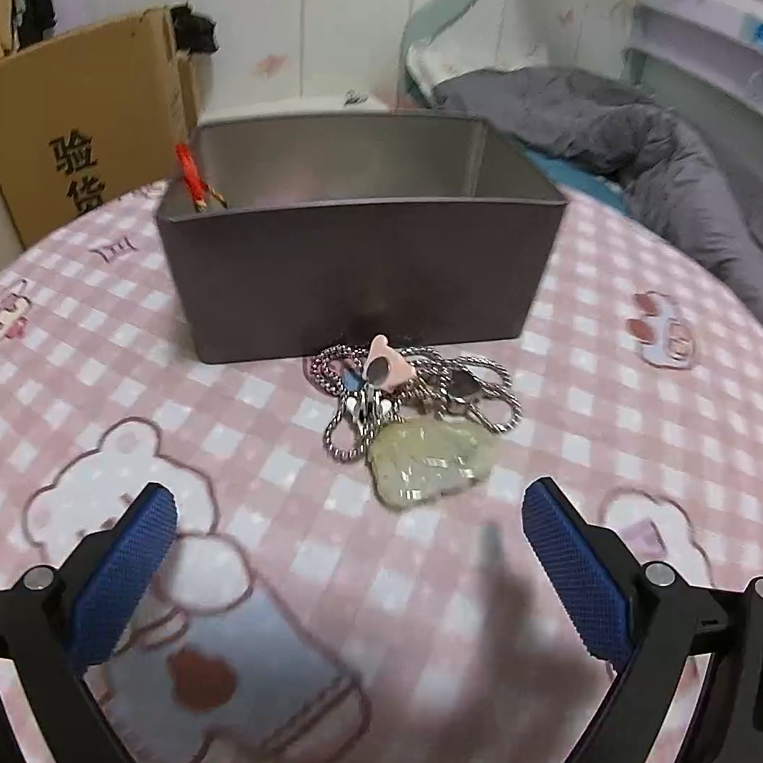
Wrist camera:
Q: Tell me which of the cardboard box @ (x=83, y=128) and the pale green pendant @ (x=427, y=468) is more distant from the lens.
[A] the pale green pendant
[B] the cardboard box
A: [B] the cardboard box
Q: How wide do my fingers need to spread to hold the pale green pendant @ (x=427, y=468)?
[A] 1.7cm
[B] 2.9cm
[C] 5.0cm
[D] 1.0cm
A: [B] 2.9cm
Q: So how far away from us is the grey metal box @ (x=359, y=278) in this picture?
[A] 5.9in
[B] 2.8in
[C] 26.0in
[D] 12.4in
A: [A] 5.9in
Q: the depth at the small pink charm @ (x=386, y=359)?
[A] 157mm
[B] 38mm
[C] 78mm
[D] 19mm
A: [A] 157mm
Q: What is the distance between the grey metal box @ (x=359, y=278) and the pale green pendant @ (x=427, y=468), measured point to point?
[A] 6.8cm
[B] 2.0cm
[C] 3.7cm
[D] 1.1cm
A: [A] 6.8cm
